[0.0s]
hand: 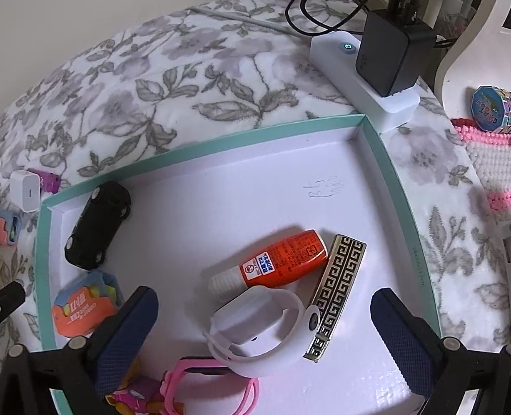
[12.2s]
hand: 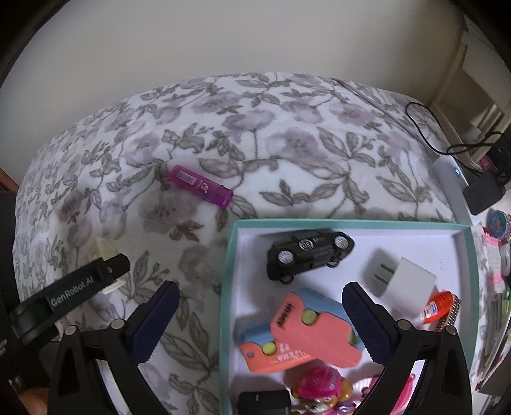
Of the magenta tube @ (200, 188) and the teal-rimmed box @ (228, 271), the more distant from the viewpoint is the magenta tube.
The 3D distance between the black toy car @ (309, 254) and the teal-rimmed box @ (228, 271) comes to 6 cm.
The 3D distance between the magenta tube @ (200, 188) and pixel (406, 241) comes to 22 cm.
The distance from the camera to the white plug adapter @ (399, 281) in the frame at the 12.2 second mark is 13 cm.
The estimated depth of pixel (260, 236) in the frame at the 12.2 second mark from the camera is 18 cm.
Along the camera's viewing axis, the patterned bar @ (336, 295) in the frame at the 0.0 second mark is 14 cm out.
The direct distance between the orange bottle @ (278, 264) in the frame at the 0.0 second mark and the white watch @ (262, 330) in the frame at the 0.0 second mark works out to 4 cm.
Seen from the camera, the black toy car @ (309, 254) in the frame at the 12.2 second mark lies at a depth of 14 cm.
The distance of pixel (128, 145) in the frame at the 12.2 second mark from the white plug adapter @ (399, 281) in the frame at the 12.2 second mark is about 38 cm.
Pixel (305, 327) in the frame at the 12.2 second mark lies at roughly 11 cm from the camera.
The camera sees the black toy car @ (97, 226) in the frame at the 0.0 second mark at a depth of 17 cm.
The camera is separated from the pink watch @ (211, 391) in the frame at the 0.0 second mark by 14 cm.
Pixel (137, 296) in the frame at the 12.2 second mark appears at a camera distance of 16 cm.
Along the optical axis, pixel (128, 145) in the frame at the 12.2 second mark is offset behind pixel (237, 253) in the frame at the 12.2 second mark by 7 cm.
